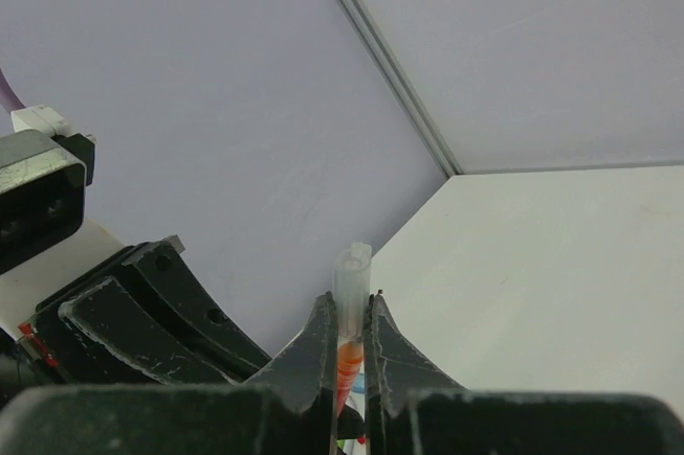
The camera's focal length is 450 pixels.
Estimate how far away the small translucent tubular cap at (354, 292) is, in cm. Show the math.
True size ≈ 1.0 cm
Edge pixels: (333, 291), (369, 293)
Size in pixels = √((369 − 333)² + (293 − 291)²) = 36 px
Depth = focal length × true size ÷ size in pixels = 450 × 1.0 ÷ 36 = 12.5 cm
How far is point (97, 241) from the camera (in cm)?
20.0
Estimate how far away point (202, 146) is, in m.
0.746
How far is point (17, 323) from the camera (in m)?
0.171
